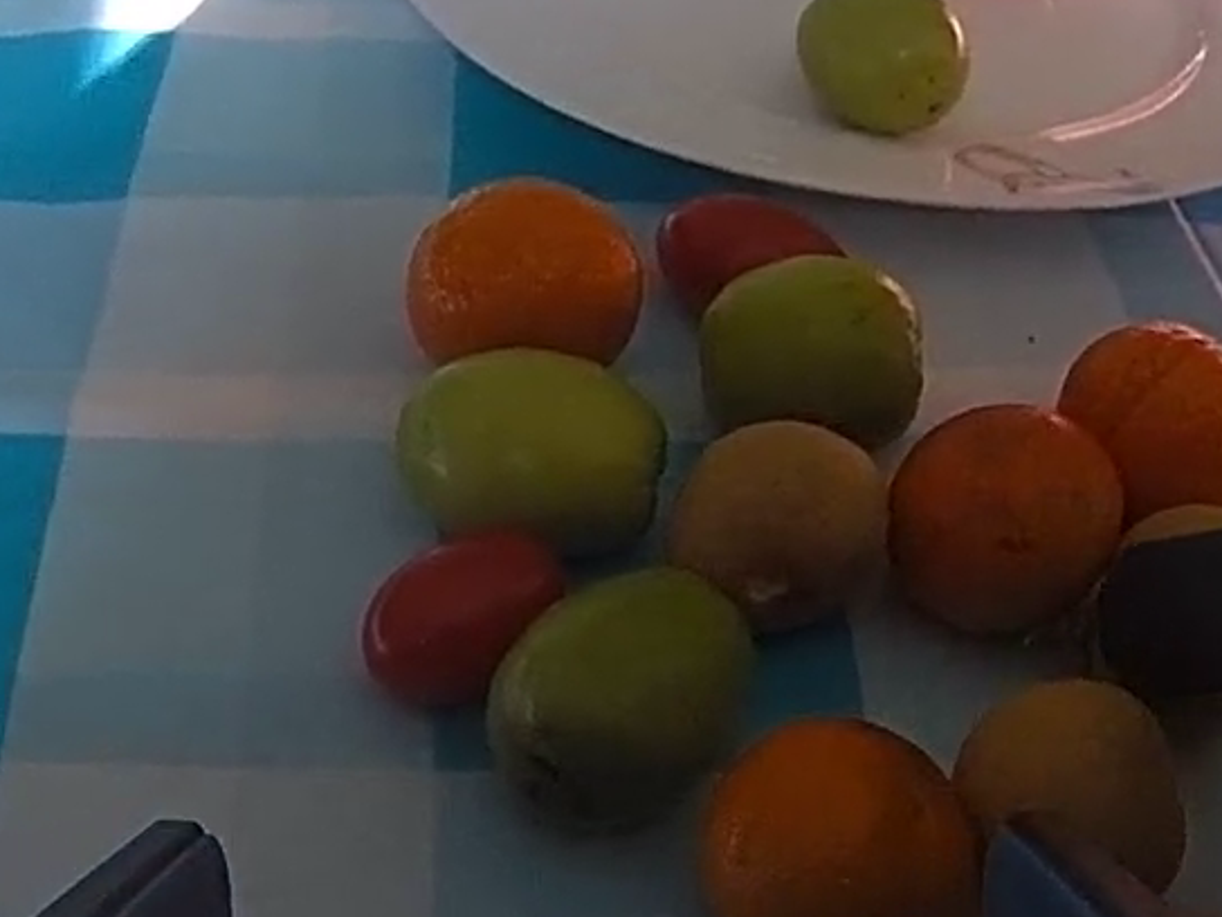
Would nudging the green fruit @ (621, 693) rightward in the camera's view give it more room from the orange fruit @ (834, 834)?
no
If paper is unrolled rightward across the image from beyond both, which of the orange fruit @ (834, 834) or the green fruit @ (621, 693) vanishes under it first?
the green fruit
